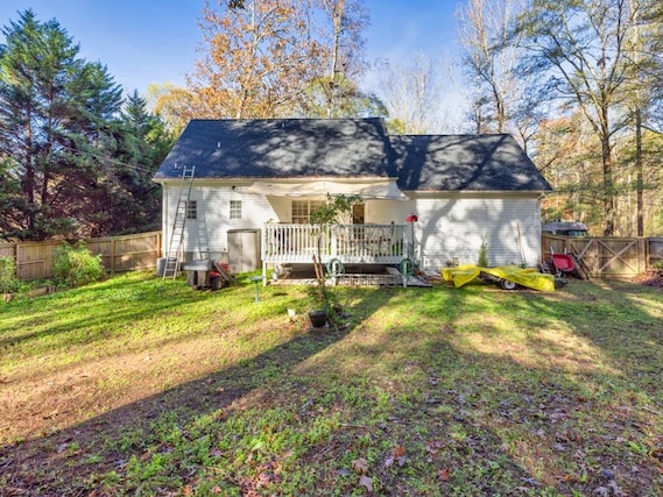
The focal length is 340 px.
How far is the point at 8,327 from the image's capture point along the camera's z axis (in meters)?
6.20

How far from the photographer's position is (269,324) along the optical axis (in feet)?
21.0

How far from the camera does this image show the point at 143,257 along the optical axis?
12597mm

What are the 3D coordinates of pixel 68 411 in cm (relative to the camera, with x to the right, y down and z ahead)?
(-266, 165, 346)

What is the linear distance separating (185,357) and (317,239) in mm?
5505

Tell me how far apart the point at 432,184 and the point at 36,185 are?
15.3 meters

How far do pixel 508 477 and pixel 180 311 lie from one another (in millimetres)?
6660

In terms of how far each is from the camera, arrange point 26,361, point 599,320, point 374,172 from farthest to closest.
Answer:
1. point 374,172
2. point 599,320
3. point 26,361

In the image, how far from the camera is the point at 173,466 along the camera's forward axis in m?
2.61

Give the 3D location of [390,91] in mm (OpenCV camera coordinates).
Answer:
(4498, -11851, 25462)

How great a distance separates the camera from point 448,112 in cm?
2398

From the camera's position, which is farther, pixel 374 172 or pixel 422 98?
pixel 422 98

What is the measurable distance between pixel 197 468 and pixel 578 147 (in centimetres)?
2598

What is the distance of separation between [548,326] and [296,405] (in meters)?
5.24

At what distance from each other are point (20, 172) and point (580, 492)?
697 inches

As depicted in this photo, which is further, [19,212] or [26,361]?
[19,212]

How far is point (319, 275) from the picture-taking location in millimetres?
6492

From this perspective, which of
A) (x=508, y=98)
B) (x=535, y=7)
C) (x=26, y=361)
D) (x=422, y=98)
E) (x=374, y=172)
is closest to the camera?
(x=26, y=361)

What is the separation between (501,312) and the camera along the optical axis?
7.29 metres

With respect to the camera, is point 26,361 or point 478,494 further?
point 26,361

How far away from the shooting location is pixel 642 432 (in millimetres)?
2994

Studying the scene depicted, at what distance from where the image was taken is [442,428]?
3.07 m

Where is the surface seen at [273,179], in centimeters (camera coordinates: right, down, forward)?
(-211, -249, 1233)
